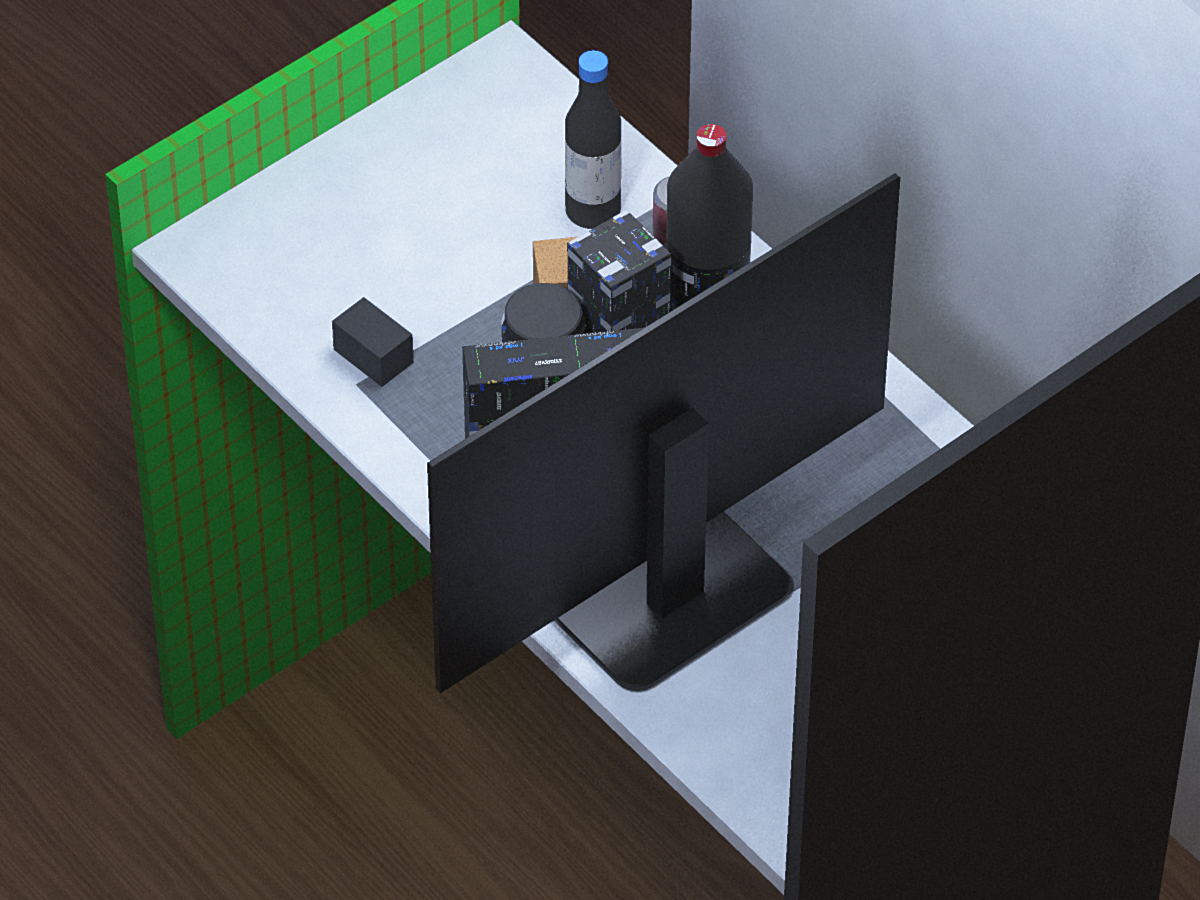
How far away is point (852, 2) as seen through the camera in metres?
5.63

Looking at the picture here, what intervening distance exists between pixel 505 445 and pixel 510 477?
0.05 metres

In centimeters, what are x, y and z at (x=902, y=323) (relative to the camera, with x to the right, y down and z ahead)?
(35.2, -14.7, 592.2)

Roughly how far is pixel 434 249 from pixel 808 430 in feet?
1.76

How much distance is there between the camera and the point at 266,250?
5.45 metres

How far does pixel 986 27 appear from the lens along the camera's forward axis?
543.1 cm

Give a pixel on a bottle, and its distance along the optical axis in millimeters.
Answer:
(707, 217), 5161 millimeters

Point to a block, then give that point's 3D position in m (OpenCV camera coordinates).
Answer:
(372, 341), at (-0.237, -0.113, 5.302)

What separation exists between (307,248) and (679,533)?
0.64 meters

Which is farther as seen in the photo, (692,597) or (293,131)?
(293,131)

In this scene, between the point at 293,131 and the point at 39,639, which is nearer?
the point at 293,131

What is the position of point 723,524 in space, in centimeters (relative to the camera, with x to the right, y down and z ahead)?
(12.6, 7.6, 519.9)

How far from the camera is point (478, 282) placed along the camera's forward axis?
17.774 ft

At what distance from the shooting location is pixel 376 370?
5311mm

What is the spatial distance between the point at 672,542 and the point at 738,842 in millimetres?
304

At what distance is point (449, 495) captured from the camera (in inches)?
187.24

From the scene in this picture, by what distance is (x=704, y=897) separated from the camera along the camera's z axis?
19.672ft

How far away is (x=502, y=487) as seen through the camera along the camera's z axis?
189.36 inches

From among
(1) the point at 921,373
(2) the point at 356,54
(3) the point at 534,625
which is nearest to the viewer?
(3) the point at 534,625
